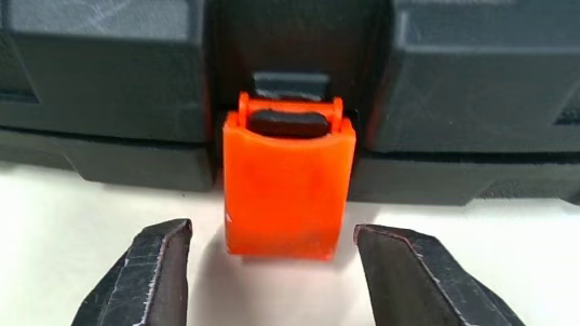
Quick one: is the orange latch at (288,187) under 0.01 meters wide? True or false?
false
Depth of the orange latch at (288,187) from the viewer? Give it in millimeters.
94 millimeters
